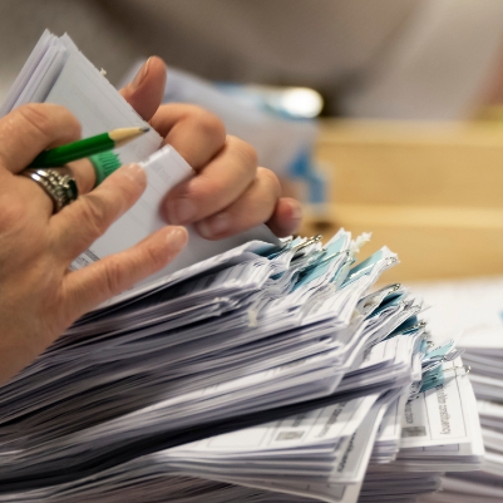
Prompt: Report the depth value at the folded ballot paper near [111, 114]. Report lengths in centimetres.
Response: It's roughly 75.7 centimetres from the lens.

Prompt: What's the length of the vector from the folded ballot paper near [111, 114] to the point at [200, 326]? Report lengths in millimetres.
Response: About 104 millimetres, straight-line.

